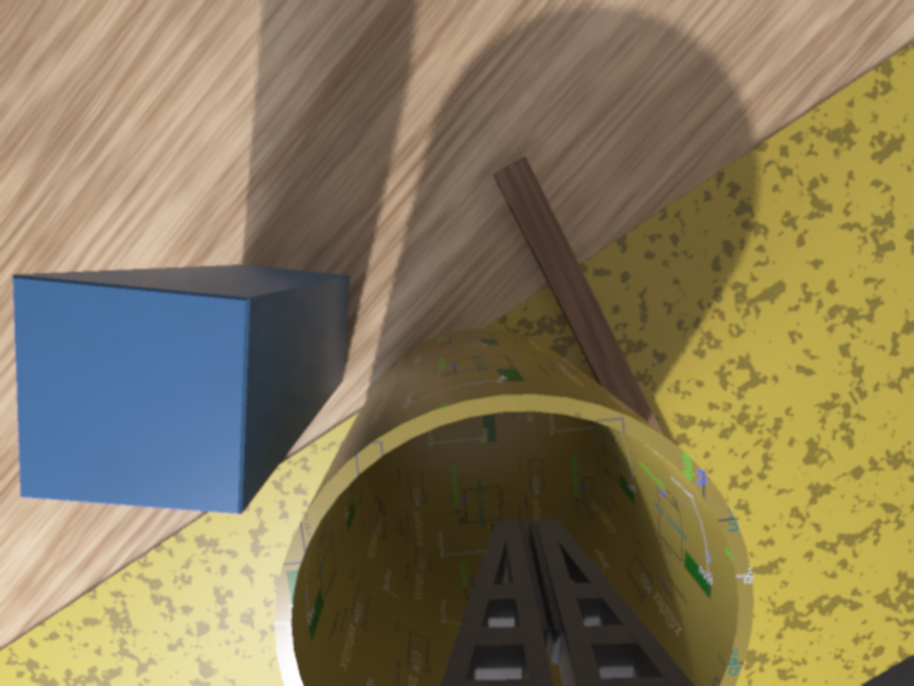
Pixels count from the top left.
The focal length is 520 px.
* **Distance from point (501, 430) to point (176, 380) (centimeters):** 18
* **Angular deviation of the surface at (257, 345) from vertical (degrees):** 0
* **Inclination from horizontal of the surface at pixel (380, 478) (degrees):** 0
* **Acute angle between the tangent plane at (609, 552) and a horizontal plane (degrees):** 89
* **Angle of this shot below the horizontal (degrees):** 80
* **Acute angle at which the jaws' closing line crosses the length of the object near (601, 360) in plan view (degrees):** 61
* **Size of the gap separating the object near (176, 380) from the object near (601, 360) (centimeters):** 9
